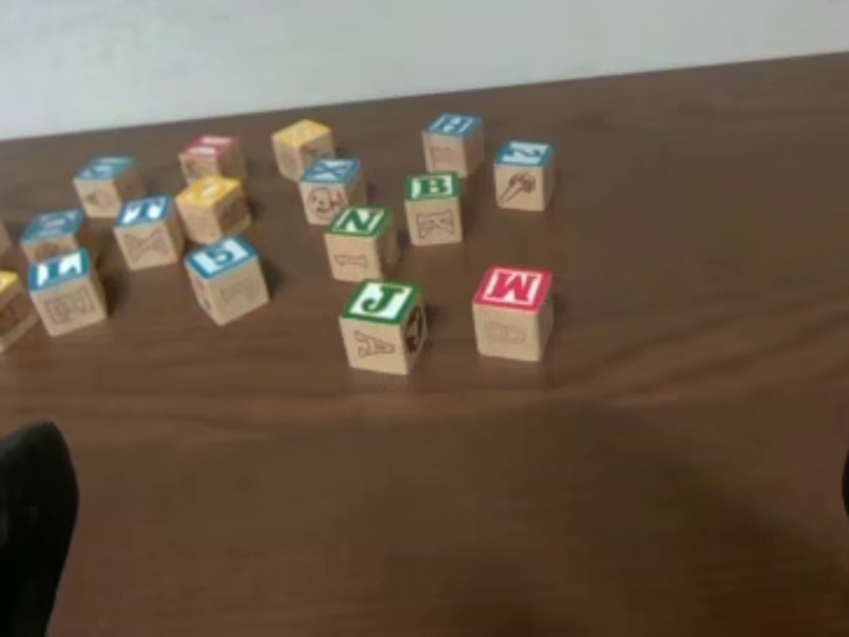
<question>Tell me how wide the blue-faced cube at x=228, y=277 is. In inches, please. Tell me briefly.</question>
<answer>A grasp on the blue-faced cube at x=228, y=277 requires a jaw opening of about 1.4 in.</answer>
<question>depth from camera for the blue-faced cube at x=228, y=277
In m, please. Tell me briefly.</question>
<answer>The blue-faced cube at x=228, y=277 is at a depth of 0.381 m.</answer>
